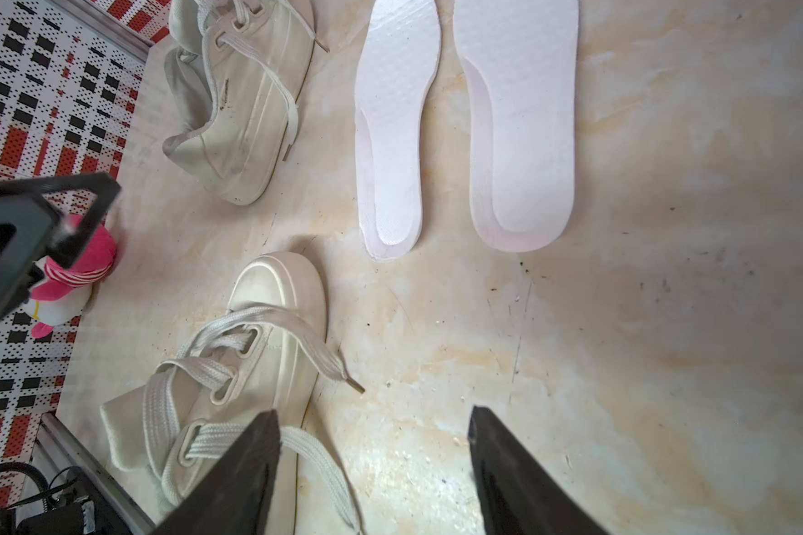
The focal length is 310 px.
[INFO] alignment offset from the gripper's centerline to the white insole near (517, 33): 10.3 cm to the right and 12.8 cm up
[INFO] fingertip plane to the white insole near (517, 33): 20.3 cm
